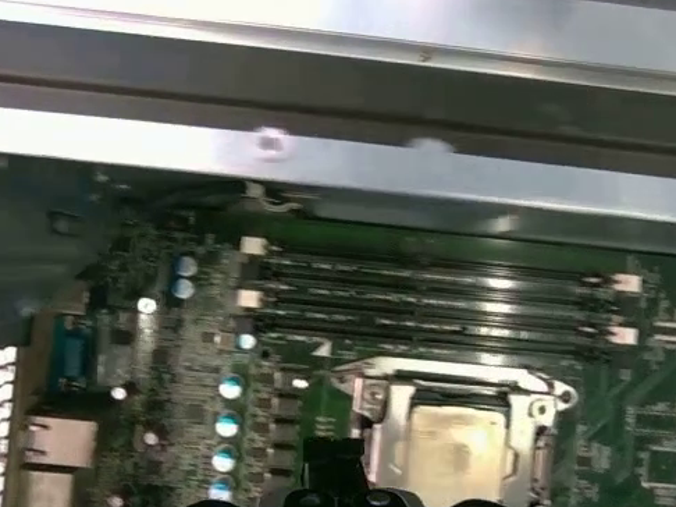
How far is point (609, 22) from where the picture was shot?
27.2 cm

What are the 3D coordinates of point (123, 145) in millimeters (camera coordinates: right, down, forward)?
(-31, -15, 76)

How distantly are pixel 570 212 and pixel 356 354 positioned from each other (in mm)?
154

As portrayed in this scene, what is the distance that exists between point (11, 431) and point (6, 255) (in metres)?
0.092

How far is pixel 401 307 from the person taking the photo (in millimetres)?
230

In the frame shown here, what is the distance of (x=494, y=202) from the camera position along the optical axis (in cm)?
8.2

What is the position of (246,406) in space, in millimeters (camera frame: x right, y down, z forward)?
(-37, 62, 223)

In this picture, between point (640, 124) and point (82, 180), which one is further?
point (82, 180)

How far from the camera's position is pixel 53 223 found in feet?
0.443

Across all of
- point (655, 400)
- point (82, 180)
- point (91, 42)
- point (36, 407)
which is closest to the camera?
point (91, 42)

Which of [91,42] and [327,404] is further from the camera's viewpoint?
[327,404]

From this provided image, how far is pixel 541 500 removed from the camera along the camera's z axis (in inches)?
9.09

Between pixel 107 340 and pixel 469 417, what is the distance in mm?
149

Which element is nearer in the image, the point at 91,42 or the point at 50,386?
the point at 91,42

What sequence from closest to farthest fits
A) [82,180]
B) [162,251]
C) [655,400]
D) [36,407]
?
1. [82,180]
2. [36,407]
3. [162,251]
4. [655,400]

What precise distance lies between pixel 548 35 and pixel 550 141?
0.217 m

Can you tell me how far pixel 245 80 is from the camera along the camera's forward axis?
77 millimetres

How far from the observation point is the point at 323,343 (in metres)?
0.227

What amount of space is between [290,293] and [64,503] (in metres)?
0.112

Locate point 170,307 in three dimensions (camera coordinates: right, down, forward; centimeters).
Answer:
(-6.8, 2.2, 22.1)

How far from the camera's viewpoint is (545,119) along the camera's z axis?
8.2 centimetres

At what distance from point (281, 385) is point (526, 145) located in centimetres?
16.4

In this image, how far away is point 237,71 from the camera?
77 mm
